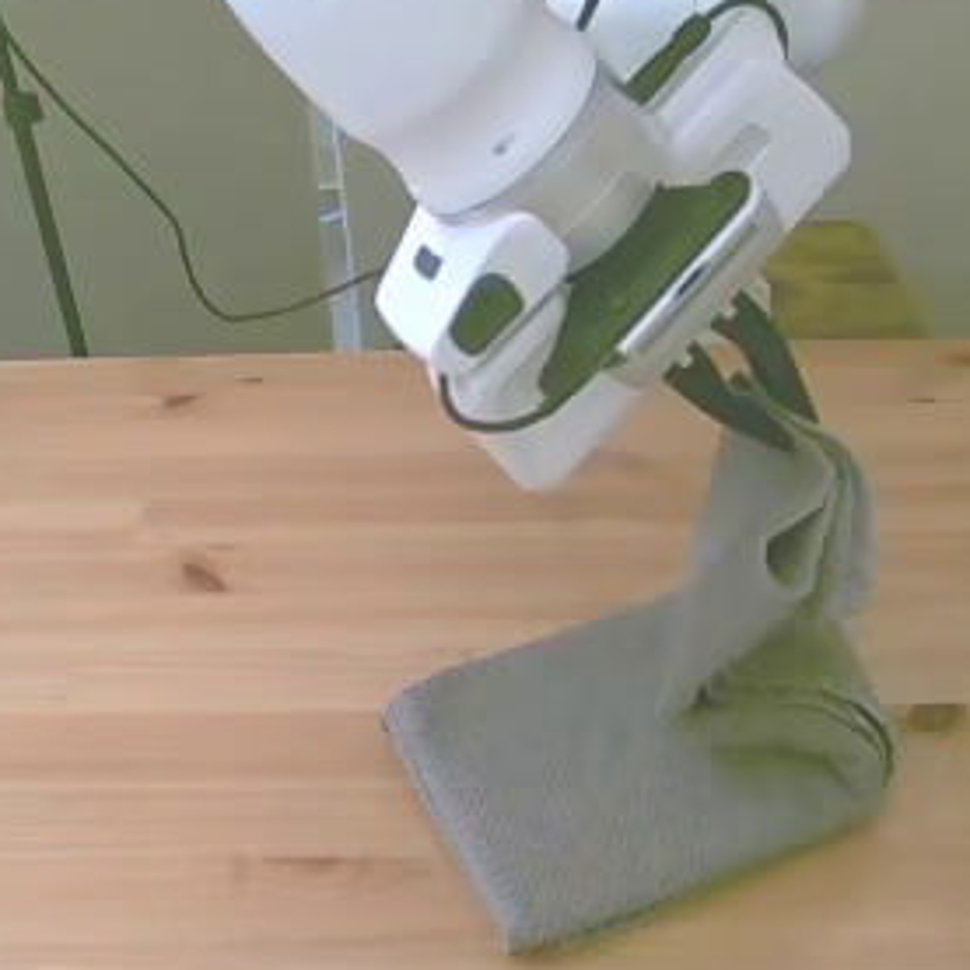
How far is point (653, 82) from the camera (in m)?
0.53
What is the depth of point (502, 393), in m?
0.55
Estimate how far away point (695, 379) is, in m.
0.60
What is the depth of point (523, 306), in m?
0.52
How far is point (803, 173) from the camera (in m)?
0.56
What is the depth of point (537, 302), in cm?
52.8
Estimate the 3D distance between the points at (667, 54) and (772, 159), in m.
0.06
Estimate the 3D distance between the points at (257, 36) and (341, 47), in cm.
3.3
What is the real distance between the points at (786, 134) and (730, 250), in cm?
5.1
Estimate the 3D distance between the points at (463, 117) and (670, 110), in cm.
10.5
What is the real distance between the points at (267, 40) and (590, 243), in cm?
13.7
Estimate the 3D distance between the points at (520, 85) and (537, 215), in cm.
4.7
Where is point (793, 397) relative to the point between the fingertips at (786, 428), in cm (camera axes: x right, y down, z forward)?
-0.2, -1.4, -2.2
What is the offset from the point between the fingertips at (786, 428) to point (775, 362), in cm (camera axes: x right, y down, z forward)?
-1.2, -2.9, -3.5
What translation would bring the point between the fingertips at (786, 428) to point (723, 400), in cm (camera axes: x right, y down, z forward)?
-3.6, -1.2, -3.8
